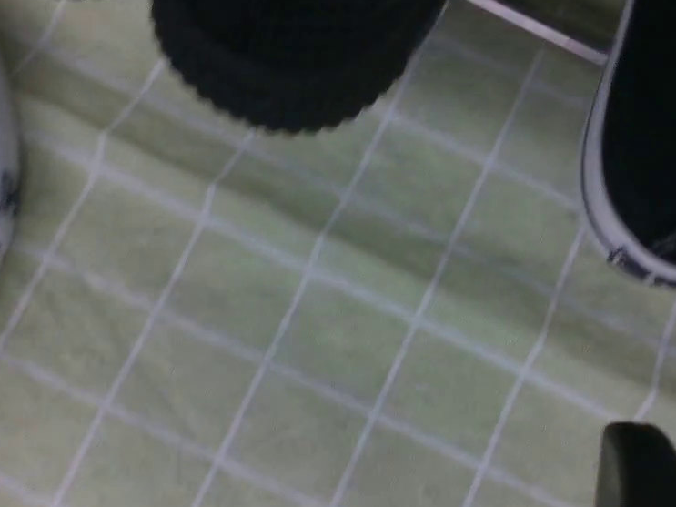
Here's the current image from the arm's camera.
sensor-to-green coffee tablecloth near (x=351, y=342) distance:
0.335 m
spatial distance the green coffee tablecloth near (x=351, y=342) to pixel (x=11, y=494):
0.144 m
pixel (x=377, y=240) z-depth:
0.344 m
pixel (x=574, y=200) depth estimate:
0.347 m
